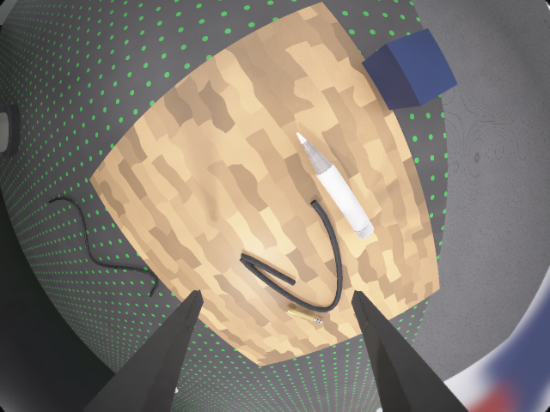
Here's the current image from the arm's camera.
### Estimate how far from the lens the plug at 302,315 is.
7.8 inches.

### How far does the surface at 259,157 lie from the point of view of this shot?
6.1 inches.

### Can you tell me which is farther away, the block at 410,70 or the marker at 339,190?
The marker.

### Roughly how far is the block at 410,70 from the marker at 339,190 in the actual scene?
3.8 inches.

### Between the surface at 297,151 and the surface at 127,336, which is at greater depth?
The surface at 127,336.

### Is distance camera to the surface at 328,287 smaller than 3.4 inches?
No.

